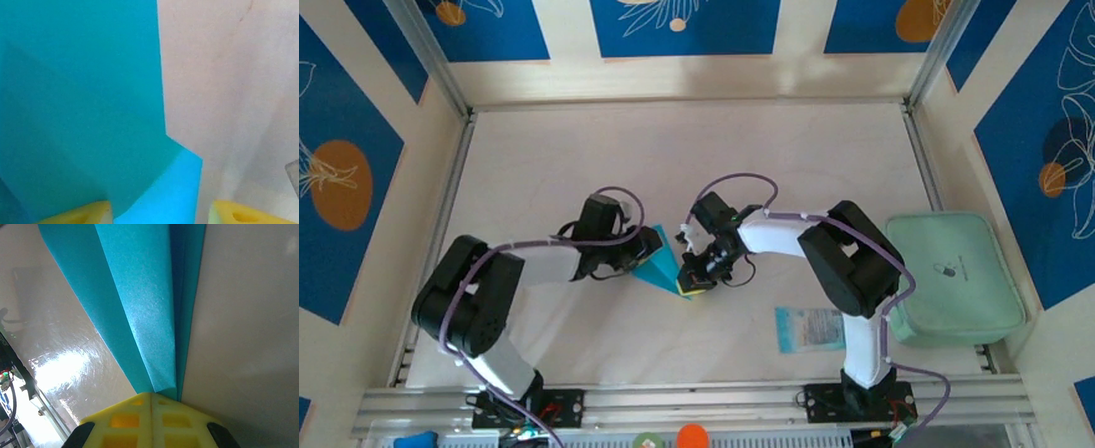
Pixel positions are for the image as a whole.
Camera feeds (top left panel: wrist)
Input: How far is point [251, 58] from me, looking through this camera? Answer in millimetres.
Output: Point [251, 58] sits about 162 mm away.
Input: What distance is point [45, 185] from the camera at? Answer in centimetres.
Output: I'd estimate 8.1 cm.
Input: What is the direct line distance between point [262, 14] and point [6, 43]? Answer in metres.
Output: It's about 0.128 m.
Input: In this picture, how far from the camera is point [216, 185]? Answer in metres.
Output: Looks like 0.164 m.
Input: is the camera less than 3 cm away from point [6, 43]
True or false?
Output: False
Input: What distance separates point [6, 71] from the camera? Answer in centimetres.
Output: The camera is 7.3 cm from point [6, 71].
